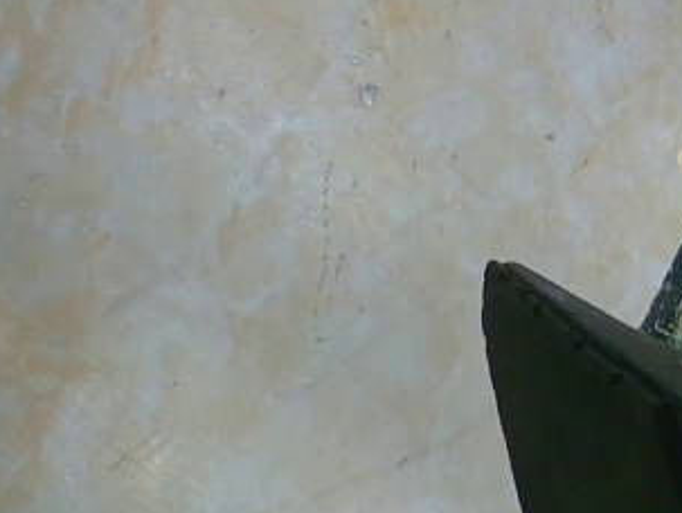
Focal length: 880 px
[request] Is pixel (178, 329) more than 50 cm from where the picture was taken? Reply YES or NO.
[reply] NO.
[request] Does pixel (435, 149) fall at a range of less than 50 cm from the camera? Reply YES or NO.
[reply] YES.
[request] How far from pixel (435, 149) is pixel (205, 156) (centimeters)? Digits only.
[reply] 9.9
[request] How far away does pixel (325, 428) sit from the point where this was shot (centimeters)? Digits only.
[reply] 33.6
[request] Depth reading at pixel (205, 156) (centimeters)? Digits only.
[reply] 31.6
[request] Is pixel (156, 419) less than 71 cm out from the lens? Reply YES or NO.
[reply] YES.
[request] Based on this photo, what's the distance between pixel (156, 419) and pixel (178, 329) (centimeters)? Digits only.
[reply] 3.2
